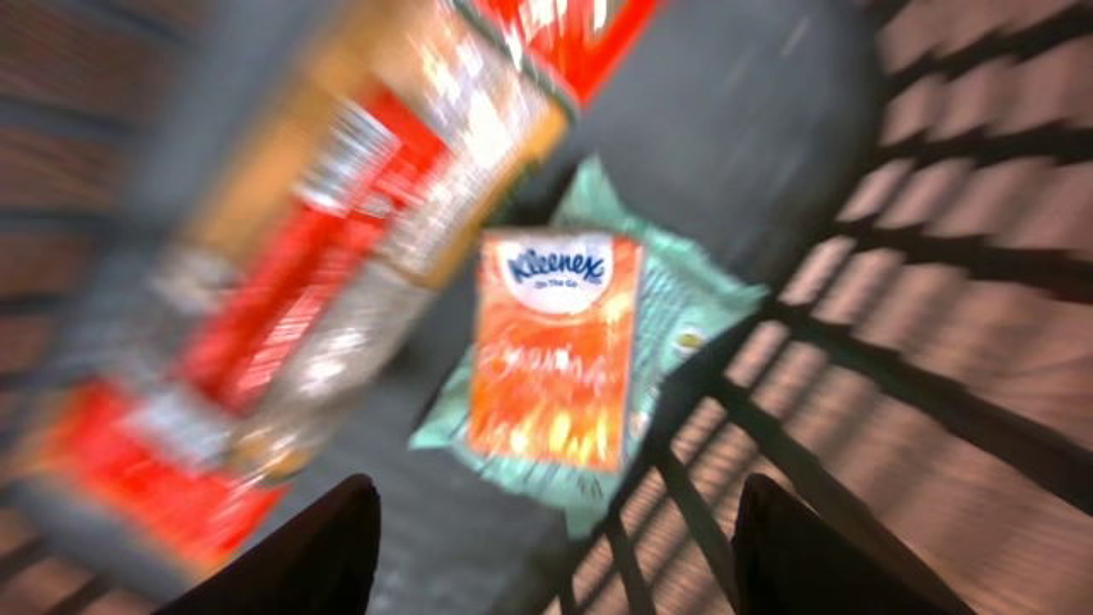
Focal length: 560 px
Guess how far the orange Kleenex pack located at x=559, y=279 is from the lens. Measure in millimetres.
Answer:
178 mm.
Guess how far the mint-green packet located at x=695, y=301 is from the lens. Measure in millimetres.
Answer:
207 mm.
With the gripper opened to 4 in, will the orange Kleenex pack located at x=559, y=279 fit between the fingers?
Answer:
Yes.
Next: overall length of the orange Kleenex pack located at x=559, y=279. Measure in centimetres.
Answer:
8 cm.
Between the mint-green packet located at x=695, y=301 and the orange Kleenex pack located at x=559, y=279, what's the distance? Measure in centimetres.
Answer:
6 cm.
